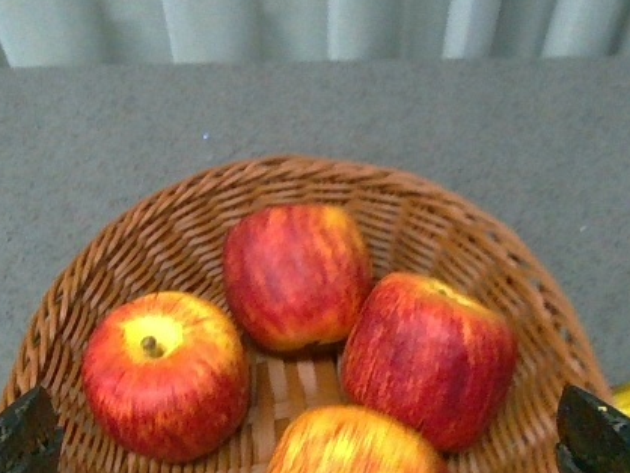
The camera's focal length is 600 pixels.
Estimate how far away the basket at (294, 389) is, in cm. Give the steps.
True span ≈ 24.6 cm
Endpoints: (5, 389), (608, 389)
Span in the image = 608 − 5 = 603 px
Distance = focal length × true span ÷ span in the image = 600 × 24.6 ÷ 603 = 24.5 cm
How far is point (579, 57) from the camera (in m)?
0.50
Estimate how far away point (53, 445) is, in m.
0.10
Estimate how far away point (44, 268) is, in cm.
39.5
